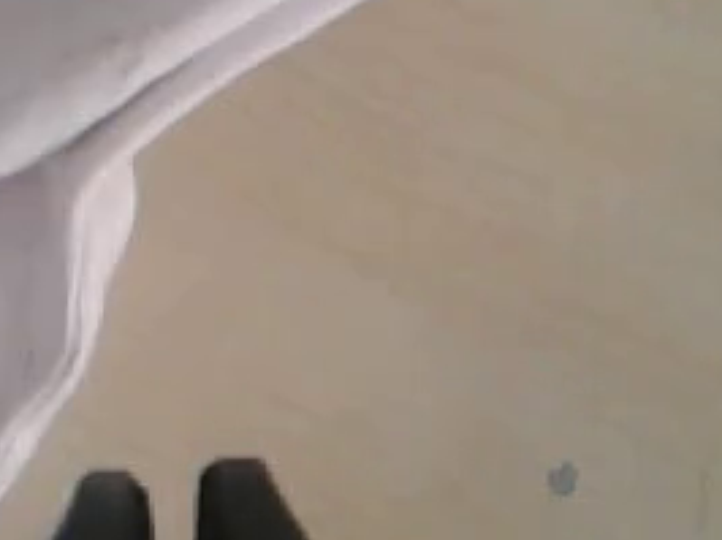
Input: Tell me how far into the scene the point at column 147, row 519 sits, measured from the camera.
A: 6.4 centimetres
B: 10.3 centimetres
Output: B
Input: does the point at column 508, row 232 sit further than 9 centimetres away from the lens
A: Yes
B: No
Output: A
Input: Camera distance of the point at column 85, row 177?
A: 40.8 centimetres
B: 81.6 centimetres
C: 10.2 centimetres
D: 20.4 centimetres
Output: D
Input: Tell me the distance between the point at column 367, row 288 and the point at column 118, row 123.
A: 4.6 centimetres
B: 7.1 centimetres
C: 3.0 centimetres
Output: A
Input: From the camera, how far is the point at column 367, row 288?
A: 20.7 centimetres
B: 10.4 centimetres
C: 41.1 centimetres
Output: A
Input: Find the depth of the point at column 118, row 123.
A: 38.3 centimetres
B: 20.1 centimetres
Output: B
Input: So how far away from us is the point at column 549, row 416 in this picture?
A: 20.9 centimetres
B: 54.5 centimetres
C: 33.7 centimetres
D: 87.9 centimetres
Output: A
